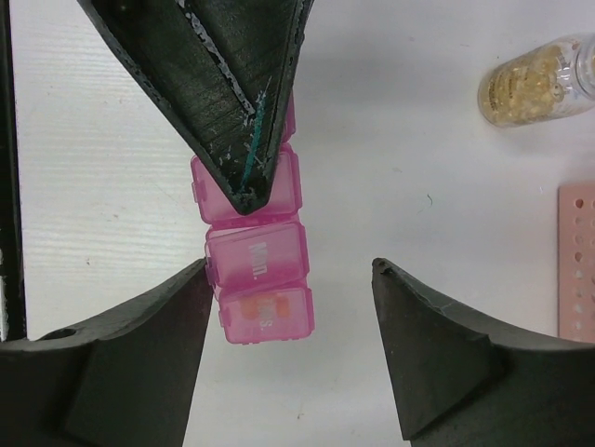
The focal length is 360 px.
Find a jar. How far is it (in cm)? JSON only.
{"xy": [546, 84], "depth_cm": 22.7}
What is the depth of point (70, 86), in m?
0.249
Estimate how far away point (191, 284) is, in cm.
11.6
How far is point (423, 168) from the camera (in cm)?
28.9
